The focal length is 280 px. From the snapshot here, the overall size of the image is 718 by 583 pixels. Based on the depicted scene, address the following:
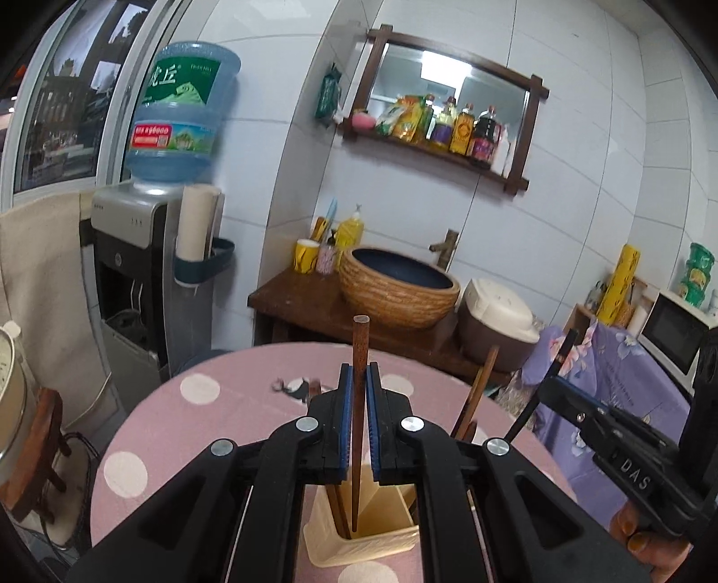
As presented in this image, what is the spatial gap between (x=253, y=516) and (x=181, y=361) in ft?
2.86

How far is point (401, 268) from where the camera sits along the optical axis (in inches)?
38.67

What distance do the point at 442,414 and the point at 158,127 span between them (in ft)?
2.89

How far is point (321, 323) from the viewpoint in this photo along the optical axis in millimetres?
707

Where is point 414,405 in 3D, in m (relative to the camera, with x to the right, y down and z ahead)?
(0.106, 0.201, 0.499)

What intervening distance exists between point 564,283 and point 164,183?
151.3cm

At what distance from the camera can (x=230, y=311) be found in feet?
2.71

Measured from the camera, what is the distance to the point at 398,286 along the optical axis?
2.229ft

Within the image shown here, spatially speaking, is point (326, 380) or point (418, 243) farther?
point (418, 243)

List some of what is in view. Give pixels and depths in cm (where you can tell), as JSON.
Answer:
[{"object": "water dispenser", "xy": [135, 251]}, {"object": "brown wooden chopstick", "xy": [360, 350], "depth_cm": 11.4}, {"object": "cream utensil basket", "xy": [359, 545]}]

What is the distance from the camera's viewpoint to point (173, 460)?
0.827ft

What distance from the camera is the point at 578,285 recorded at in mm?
985

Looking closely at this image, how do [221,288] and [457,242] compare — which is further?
[457,242]

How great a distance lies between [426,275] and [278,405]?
2.293ft

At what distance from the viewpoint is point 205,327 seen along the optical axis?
0.82 metres

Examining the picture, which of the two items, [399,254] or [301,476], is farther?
[399,254]

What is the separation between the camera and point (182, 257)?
0.53m

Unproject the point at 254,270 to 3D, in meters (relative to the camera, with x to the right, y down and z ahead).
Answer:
(-0.308, -0.090, 0.761)
